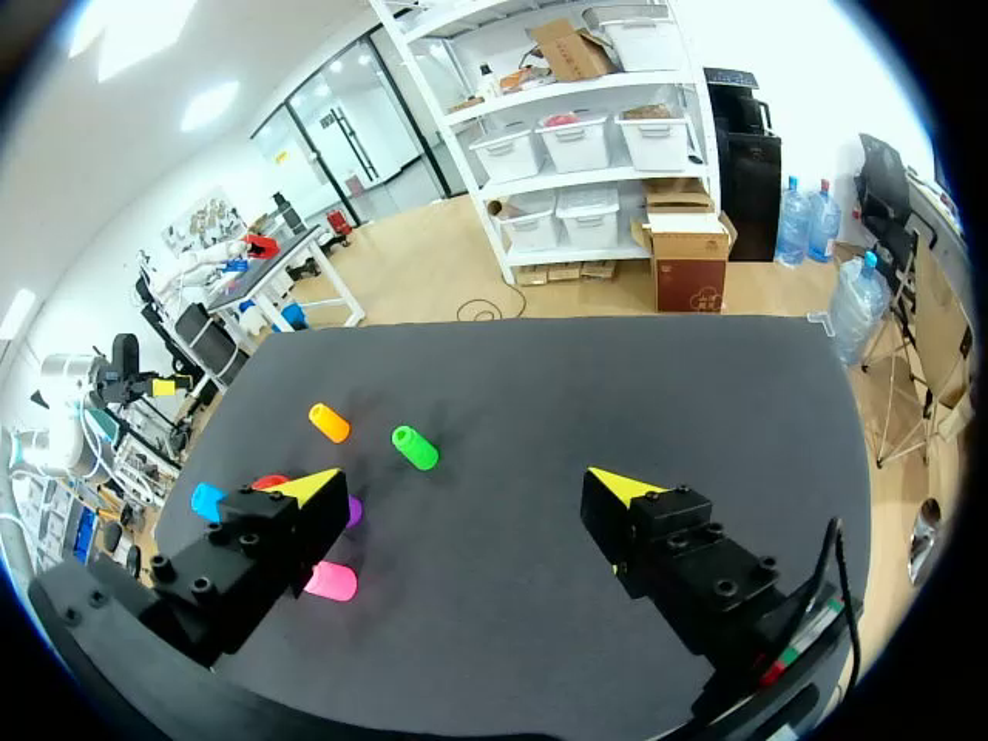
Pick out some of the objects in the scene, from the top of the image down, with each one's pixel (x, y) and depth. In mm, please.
- white plastic storage bin: [656, 144]; 948 mm
- white plastic storage bin: [578, 145]; 1135 mm
- white plastic storage bin: [508, 153]; 1308 mm
- white metal shelf: [621, 170]; 1125 mm
- brown cardboard box: [675, 195]; 1158 mm
- white plastic storage bin: [588, 215]; 1386 mm
- white plastic storage bin: [530, 223]; 1543 mm
- white metal shelf: [625, 247]; 1427 mm
- brown cardboard box: [689, 267]; 1136 mm
- brown cardboard box: [590, 269]; 1572 mm
- brown cardboard box: [564, 270]; 1640 mm
- brown cardboard box: [525, 275]; 1770 mm
- orange cup: [323, 417]; 386 mm

